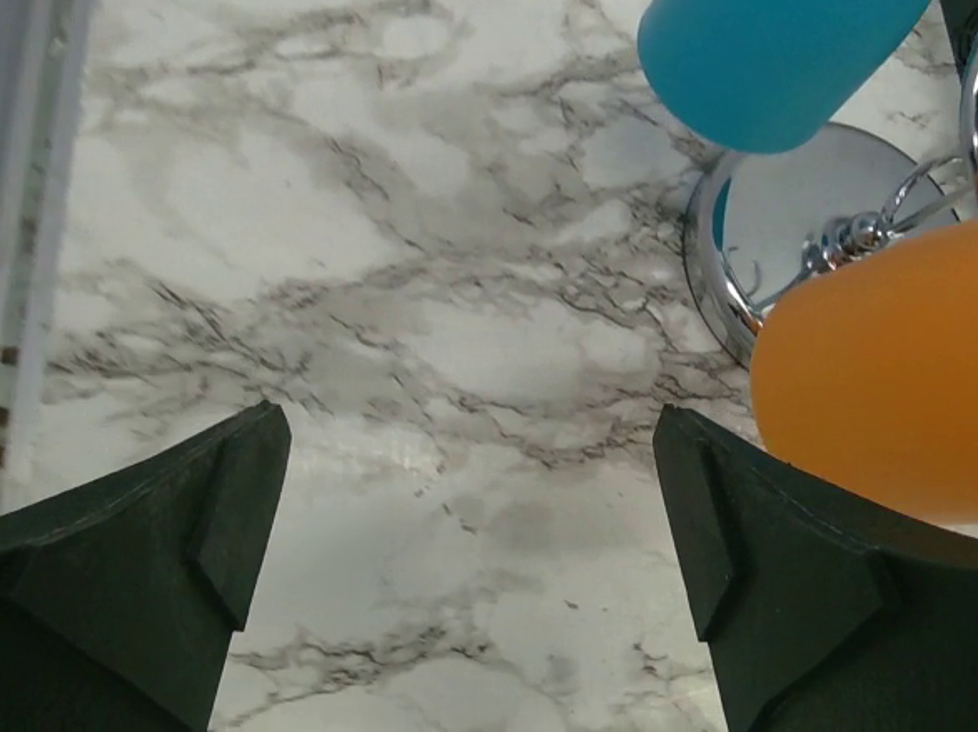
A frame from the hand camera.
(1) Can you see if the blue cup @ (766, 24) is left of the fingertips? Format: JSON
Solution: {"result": false}
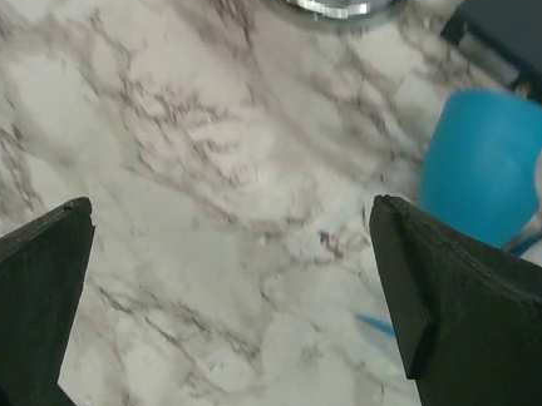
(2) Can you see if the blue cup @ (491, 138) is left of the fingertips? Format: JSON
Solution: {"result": false}
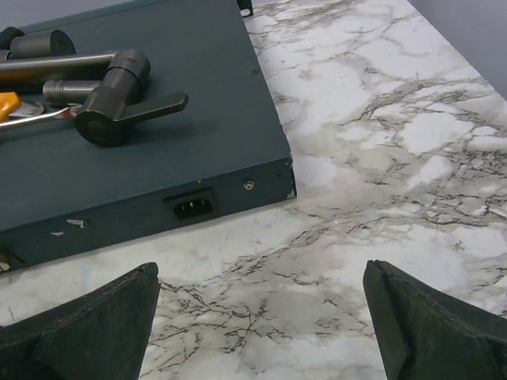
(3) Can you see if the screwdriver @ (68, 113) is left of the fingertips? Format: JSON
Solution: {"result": true}
